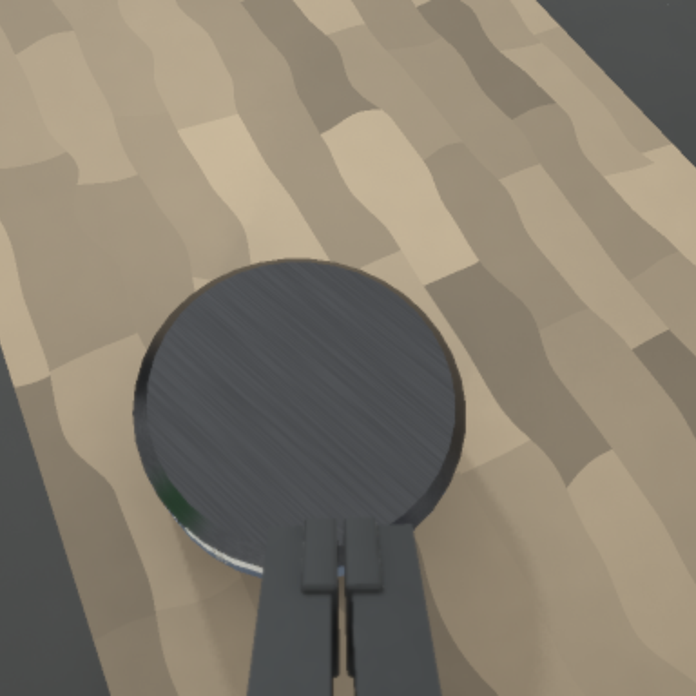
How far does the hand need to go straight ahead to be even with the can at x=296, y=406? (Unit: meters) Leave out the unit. 0.047
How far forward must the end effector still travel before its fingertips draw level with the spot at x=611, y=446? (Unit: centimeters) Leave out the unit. 7.6
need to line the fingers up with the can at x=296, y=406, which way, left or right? left
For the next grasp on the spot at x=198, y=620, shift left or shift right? left
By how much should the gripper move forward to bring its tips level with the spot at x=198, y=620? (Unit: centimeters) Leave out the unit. 3.0
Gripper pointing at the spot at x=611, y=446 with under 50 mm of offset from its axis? no
